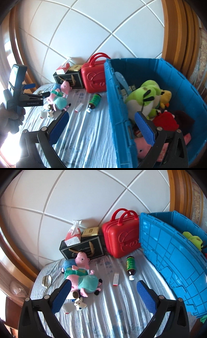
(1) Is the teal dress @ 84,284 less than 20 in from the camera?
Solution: yes
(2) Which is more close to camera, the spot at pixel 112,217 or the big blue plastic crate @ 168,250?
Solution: big blue plastic crate @ 168,250
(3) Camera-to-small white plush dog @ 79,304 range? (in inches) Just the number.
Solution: 13.5
